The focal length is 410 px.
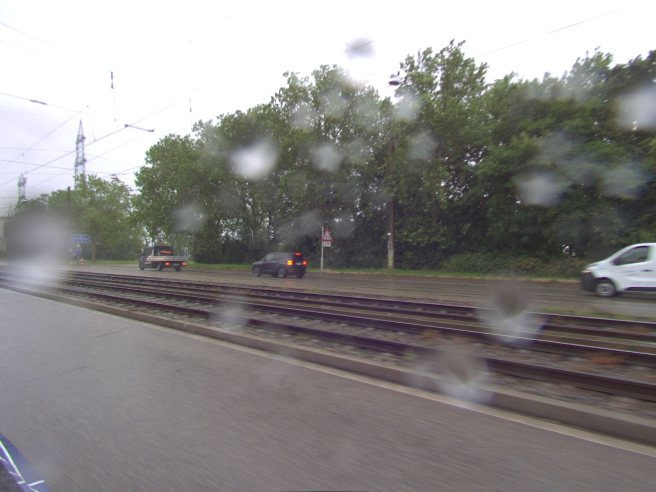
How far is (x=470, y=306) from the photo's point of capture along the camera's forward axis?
9611 mm

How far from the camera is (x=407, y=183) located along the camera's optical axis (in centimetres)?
2542

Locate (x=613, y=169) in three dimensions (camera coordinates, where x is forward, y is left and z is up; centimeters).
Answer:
(1964, -1371, 359)

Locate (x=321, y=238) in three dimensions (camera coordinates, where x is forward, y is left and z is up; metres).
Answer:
(38.60, 0.65, 0.72)

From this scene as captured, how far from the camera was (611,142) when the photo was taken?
20.5 m

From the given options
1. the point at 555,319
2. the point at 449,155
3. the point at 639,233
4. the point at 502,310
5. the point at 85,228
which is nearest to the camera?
the point at 555,319

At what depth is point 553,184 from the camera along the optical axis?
20.9 m

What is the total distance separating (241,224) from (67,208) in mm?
31637

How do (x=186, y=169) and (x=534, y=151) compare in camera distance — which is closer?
(x=534, y=151)

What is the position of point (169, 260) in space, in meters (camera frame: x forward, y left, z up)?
(36.55, 14.22, -1.29)

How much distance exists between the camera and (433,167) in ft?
81.6

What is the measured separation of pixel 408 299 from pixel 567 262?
52.1ft

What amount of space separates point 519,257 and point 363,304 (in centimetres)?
1726

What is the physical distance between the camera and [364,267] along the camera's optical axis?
109 feet

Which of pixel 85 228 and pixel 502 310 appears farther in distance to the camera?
pixel 85 228

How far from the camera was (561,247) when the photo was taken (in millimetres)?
22720

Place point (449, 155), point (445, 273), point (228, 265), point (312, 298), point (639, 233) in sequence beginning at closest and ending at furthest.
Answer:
1. point (312, 298)
2. point (639, 233)
3. point (445, 273)
4. point (449, 155)
5. point (228, 265)

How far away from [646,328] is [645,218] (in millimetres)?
16873

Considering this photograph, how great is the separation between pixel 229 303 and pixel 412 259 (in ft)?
67.3

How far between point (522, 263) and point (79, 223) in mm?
66427

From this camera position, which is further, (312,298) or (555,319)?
(312,298)

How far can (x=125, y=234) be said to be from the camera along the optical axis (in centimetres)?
7267

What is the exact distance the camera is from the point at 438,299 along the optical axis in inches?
429
